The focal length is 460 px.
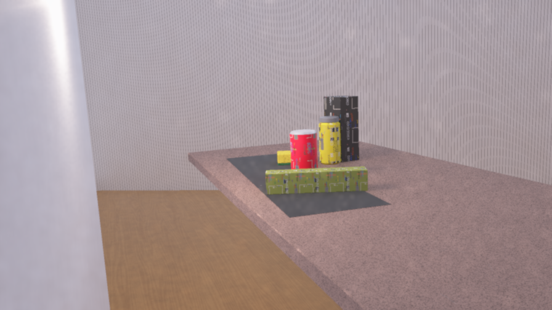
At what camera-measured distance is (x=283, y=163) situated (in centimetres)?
135.4

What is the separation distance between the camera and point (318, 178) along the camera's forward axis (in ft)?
3.338

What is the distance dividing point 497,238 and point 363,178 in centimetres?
35.1

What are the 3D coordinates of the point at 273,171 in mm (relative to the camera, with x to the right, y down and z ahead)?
(-6, 38, 1037)

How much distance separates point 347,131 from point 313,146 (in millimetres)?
264

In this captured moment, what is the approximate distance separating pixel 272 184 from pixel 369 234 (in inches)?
12.76

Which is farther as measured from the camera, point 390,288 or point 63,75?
point 63,75

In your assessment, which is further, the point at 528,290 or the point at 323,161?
the point at 323,161

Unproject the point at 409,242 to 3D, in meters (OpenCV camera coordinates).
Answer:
(0.203, 0.133, 0.706)

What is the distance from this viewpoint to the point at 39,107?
21.33 inches

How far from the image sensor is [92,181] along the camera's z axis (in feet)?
4.750

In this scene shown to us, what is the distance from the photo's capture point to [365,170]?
3.320ft

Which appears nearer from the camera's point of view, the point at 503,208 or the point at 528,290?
the point at 528,290

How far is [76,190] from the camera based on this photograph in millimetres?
894

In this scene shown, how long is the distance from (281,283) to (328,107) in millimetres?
1147

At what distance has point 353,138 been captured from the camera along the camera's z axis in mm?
1365

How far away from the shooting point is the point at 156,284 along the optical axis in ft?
7.518
